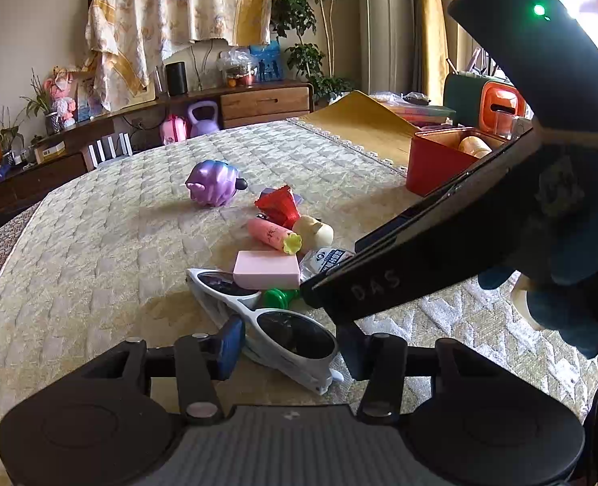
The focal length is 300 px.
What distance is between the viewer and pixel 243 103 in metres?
1.519

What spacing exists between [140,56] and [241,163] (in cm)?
155.2

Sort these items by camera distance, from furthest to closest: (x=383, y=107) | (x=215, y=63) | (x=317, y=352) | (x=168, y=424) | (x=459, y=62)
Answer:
(x=215, y=63)
(x=459, y=62)
(x=383, y=107)
(x=317, y=352)
(x=168, y=424)

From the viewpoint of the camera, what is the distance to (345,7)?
146.1 centimetres

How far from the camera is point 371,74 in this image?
1.642 m

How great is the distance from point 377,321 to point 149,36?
190.9 centimetres

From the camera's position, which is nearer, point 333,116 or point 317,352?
point 317,352

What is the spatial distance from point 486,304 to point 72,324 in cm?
30.5

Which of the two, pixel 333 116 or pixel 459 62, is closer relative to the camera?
pixel 333 116

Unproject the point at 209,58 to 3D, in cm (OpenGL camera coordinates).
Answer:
(-55.8, 118.5, -160.1)

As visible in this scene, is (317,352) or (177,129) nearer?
(317,352)

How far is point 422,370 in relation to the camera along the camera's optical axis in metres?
0.085

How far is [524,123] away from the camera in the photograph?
19.35 inches

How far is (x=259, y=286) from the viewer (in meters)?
0.187

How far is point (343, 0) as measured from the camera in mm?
1431

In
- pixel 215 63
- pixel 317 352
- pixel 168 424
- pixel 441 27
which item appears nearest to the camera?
pixel 168 424

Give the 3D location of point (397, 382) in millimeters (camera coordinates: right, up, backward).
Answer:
(26, -36, -69)

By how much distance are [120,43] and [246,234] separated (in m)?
1.810

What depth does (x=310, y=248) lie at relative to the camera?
0.220 metres

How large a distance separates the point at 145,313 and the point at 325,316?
0.123m

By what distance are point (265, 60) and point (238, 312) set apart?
1964mm

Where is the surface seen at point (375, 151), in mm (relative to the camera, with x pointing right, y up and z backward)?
(121, 144, -450)

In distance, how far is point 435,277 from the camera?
90 millimetres
